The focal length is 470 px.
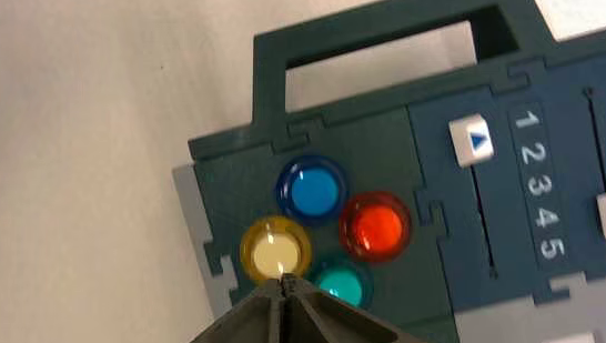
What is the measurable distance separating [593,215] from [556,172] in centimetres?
2.7

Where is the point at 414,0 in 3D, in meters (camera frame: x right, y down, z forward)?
(0.048, -0.074, 0.219)

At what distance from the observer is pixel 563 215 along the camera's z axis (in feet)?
0.742

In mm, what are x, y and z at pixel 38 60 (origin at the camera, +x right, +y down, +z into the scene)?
(-171, -72, 294)

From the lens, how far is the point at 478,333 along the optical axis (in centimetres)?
22.7

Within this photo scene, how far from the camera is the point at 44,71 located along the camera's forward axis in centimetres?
29.5

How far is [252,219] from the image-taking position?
218 millimetres

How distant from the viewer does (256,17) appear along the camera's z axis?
0.301 metres

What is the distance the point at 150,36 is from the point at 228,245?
0.157 metres

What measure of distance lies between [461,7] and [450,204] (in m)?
0.087

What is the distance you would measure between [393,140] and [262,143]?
0.059 meters

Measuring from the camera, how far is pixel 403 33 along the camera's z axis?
0.227 metres

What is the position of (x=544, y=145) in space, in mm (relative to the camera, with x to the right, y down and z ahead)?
(107, -11, 224)

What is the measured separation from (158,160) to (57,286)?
0.112 meters

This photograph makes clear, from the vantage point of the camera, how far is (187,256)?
0.303m

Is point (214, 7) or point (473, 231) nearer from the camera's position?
point (473, 231)

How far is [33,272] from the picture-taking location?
29.8 cm

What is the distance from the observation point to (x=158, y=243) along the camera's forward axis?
30.2cm

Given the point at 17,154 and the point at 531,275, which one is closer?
the point at 531,275

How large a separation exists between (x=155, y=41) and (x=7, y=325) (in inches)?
8.59
